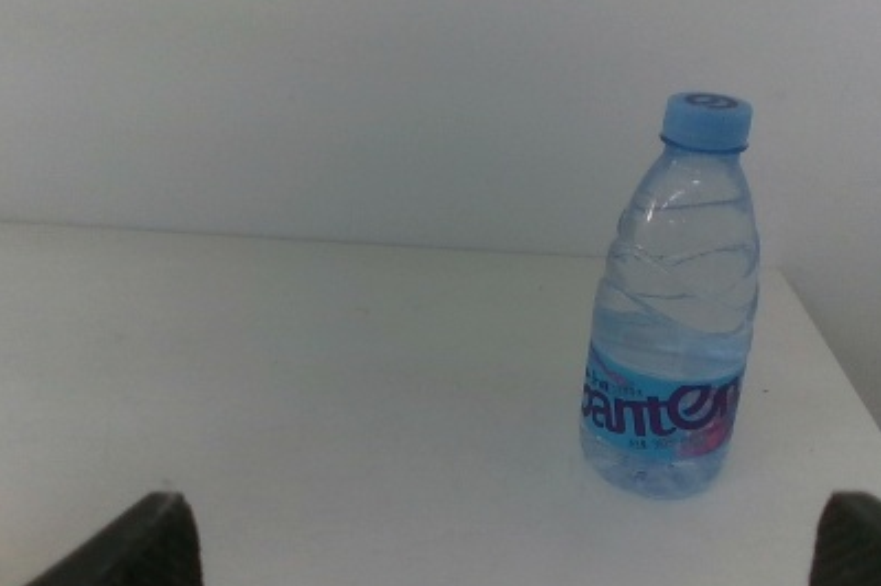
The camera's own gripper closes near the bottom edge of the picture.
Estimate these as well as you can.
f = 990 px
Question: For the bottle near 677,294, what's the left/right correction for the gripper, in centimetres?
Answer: It's 7.5 centimetres to the right.

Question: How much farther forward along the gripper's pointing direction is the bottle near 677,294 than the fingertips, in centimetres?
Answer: Roughly 24.7 centimetres ahead of the tips.

